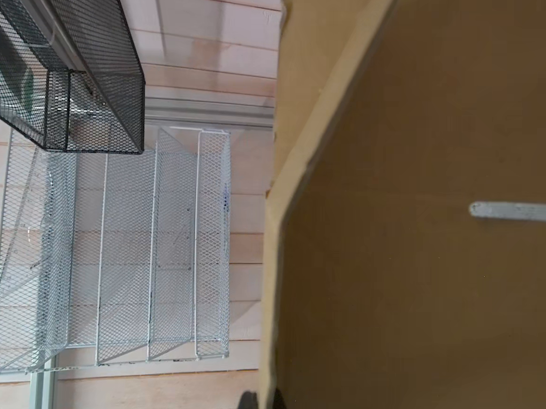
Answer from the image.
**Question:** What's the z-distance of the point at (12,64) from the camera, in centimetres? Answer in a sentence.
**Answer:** The point at (12,64) is at a depth of 31.3 cm.

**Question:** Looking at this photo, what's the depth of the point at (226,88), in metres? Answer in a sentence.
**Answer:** The estimated depth of the point at (226,88) from the camera is 0.565 m.

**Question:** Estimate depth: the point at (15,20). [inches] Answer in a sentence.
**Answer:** The estimated depth of the point at (15,20) from the camera is 12.5 in.

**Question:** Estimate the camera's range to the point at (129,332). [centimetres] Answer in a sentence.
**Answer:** The point at (129,332) appears at a camera distance of 52.3 cm.

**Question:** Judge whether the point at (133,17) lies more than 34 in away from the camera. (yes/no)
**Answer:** No

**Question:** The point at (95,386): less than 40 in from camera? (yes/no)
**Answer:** Yes

